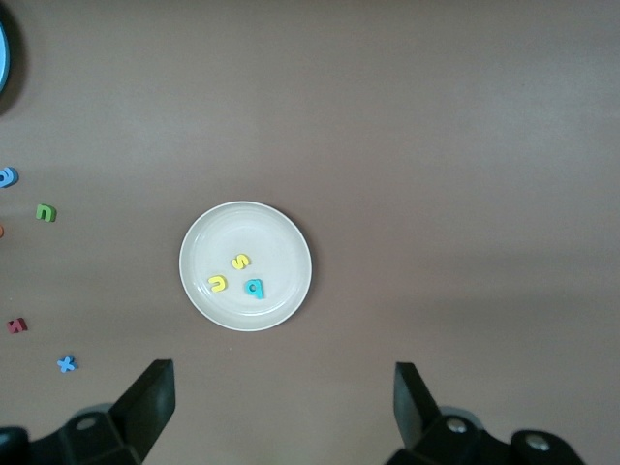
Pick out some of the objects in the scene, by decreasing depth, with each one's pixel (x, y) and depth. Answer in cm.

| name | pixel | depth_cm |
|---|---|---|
| teal letter | [254, 287] | 57.6 |
| yellow letter | [219, 282] | 57.5 |
| blue letter | [9, 176] | 57.1 |
| white plate | [244, 265] | 56.9 |
| yellow letter | [240, 262] | 56.6 |

